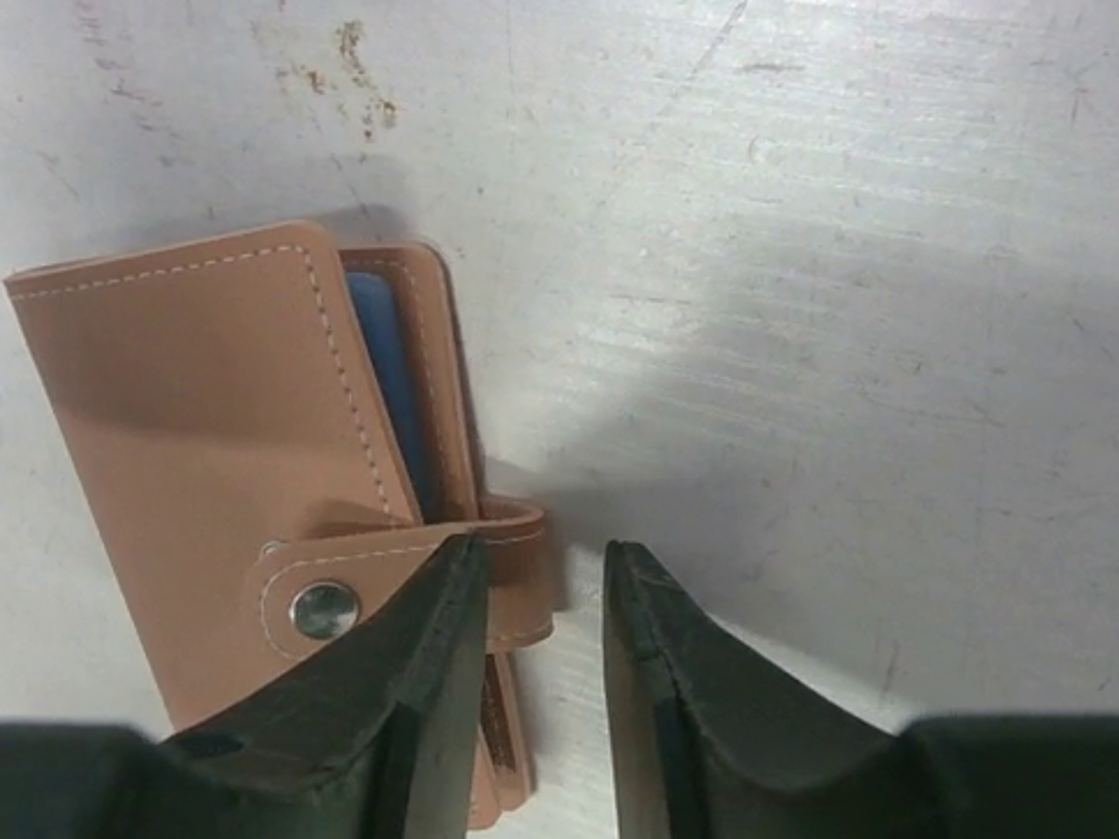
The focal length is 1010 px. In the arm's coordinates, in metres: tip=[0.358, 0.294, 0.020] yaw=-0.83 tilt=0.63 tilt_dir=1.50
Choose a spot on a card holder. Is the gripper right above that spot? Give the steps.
Card holder: pixel (197, 345)
Spot straight below the gripper: (554, 547)
Error right in the image ~ -0.055 m
Error up in the image ~ 0.027 m
Image right, in the arm's axes = (cos(yaw), sin(yaw)) = (cos(-0.83), sin(-0.83)) = (0.675, -0.738)
Image up, in the arm's axes = (-sin(yaw), cos(yaw)) = (0.738, 0.675)
Move = error right * image right + error up * image up = -0.055 * (0.675, -0.738) + 0.027 * (0.738, 0.675) = (-0.017, 0.059) m
Goal = tip + move = (0.358, 0.294) + (-0.017, 0.059) = (0.341, 0.353) m
Length of the move = sqrt((-0.017)**2 + 0.059**2) = 0.061 m
Lined up (within 0.02 m)? 0.061 >= 0.02, so no
